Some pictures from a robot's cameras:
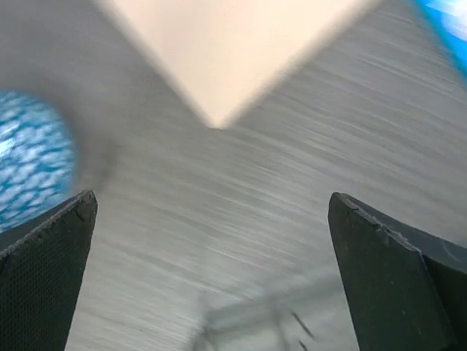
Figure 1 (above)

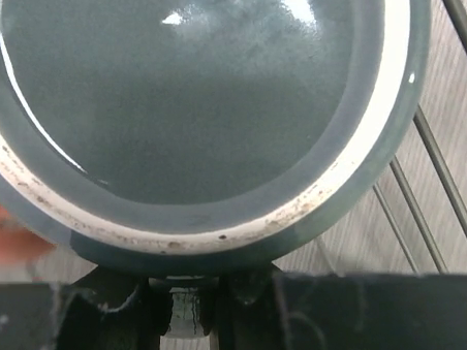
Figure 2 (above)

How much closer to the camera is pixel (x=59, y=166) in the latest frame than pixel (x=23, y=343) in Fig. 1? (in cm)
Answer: 2.4 cm
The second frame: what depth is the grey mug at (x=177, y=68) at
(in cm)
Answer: About 7.0 cm
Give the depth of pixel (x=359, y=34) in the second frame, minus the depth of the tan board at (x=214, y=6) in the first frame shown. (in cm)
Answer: -28.5 cm
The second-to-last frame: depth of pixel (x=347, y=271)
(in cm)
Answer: About 13.3 cm
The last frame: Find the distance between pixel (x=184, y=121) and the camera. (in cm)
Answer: About 7.1 cm
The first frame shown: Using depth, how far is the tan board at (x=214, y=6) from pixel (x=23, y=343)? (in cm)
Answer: About 33.2 cm
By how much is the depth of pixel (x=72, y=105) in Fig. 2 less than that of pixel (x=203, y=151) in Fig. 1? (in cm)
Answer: 29.7 cm
